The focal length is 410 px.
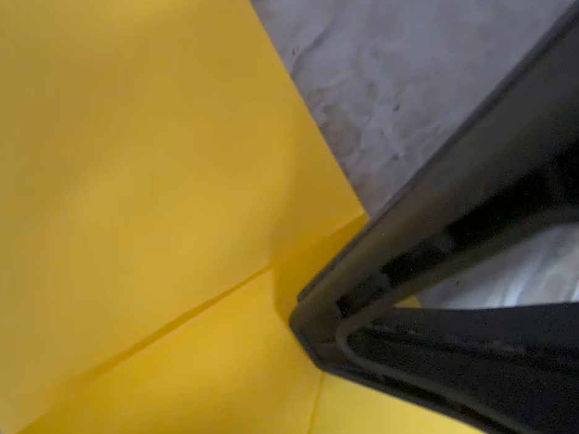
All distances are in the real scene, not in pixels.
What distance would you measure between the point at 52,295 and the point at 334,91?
0.263ft

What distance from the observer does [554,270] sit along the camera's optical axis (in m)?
0.103

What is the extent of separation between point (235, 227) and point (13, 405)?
0.066 m

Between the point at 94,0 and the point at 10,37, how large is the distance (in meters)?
0.021

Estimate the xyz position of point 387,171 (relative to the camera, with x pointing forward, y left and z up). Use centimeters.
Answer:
(10.4, -2.3, 0.9)

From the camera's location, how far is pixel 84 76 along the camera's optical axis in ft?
0.329

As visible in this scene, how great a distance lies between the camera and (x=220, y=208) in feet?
0.322

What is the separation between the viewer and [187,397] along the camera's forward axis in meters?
0.090

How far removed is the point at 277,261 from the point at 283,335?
0.016 m

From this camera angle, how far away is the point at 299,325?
87 mm

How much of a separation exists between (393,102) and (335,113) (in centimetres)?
1.4

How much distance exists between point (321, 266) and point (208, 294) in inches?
1.07

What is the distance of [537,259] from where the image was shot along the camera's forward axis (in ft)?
0.338

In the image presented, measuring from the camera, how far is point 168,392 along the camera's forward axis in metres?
0.090

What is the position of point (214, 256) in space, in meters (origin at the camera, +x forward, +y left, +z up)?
(0.096, 0.018, -0.009)

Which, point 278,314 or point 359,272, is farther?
point 278,314

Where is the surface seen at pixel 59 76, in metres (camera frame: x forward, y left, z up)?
(0.100, 0.054, 0.030)

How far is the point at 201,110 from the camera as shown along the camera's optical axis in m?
0.102

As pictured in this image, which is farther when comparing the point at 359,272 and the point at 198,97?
the point at 198,97

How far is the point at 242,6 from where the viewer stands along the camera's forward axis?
0.107 m
